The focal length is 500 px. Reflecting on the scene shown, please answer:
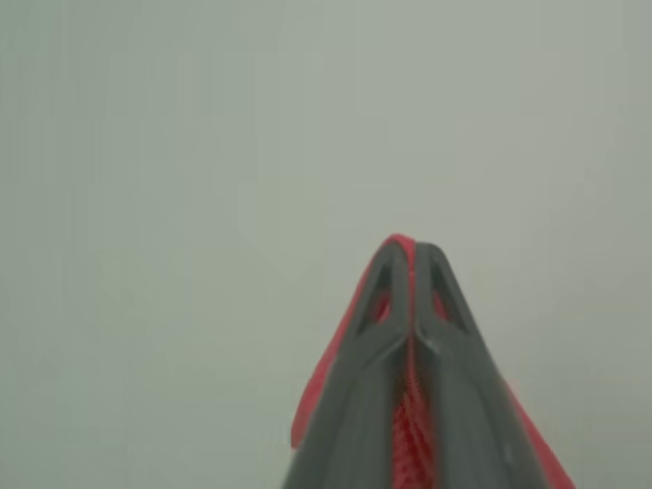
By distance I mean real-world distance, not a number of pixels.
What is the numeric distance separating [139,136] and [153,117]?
0.019m

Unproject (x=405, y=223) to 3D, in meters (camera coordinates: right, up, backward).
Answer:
(0.071, 0.019, -0.428)

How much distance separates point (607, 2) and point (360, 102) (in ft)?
0.751

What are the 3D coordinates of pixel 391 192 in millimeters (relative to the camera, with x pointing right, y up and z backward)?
(58, 46, -426)

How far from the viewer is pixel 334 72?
0.409 meters

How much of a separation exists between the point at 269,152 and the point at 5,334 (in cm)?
25.5

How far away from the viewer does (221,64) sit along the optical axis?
1.337 feet

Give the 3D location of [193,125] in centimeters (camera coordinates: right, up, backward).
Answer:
(-10.5, 9.7, -41.5)

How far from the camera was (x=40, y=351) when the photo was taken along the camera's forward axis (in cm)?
42.2

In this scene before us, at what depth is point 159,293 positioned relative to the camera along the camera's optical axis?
0.423 meters

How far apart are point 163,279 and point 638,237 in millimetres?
434

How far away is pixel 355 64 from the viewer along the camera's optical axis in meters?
0.406

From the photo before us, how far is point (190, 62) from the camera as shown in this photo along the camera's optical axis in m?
0.407

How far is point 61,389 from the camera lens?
425mm

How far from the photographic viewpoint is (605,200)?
1.426 ft

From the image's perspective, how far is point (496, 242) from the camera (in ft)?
1.423

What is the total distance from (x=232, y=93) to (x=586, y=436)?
1.501 ft

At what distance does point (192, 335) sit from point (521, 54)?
1.205 feet
